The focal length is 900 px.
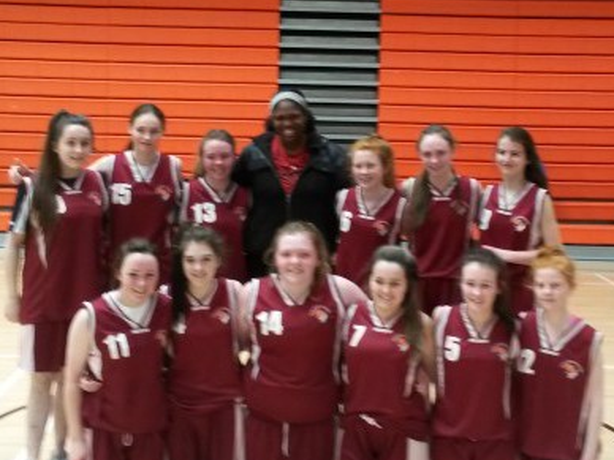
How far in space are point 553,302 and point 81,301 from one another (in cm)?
192

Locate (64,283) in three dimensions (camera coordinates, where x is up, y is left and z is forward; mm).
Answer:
(-222, 1013, 3806)

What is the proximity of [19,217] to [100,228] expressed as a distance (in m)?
0.33

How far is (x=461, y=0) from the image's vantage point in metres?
11.1

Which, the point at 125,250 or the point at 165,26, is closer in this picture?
the point at 125,250

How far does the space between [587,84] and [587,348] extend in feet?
27.9

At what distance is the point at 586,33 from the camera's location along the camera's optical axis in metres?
11.1

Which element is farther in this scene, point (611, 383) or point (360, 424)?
point (611, 383)

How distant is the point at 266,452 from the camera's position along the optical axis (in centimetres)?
345

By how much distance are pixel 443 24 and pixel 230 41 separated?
2703 millimetres

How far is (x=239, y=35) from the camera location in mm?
11196

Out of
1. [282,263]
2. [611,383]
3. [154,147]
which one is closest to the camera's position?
[282,263]

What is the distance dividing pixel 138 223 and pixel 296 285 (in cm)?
111

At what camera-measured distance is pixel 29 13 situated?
36.9ft

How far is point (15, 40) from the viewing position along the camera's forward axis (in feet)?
36.9

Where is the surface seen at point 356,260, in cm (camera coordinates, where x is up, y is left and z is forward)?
(-14, -24, 427)

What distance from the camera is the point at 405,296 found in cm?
331

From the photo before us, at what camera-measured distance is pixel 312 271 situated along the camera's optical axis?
3394mm

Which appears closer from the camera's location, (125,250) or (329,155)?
(125,250)

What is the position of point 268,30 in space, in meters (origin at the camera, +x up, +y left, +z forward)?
(2.51, 0.49, 11.20)

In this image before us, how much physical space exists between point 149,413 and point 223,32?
8440mm

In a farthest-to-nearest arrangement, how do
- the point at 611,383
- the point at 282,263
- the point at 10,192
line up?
the point at 10,192, the point at 611,383, the point at 282,263

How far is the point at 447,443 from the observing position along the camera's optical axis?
3.37m
